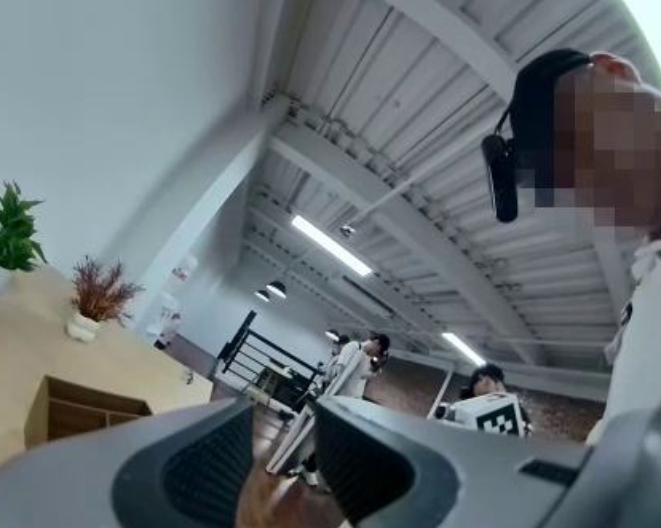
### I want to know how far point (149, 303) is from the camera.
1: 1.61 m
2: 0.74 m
1

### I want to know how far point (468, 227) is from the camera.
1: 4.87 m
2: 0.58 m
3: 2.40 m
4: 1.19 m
3

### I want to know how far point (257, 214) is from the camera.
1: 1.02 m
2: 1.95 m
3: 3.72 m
3

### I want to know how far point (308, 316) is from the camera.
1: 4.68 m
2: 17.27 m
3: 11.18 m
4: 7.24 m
1

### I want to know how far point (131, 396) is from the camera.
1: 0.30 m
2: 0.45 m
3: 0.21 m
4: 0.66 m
2

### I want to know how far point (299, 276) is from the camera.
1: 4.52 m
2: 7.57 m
1

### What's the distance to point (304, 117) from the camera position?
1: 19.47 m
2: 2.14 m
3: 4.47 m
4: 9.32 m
2

